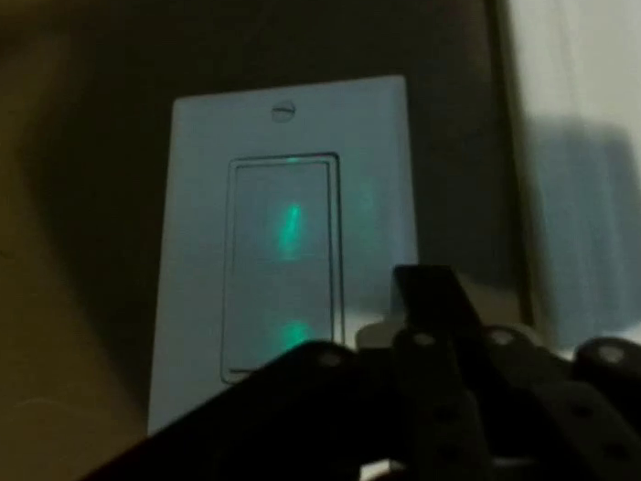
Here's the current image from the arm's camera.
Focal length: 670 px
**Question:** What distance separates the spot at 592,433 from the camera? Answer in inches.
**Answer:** 4

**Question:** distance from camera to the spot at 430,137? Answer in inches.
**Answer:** 8

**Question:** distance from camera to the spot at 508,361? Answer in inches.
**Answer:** 5

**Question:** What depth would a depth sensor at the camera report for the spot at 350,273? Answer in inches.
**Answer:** 7

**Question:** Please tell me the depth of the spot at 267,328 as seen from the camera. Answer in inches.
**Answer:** 7

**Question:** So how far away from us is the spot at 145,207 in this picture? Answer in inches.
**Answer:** 8

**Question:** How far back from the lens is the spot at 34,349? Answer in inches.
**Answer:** 8

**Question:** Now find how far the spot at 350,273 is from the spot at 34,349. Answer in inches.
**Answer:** 4

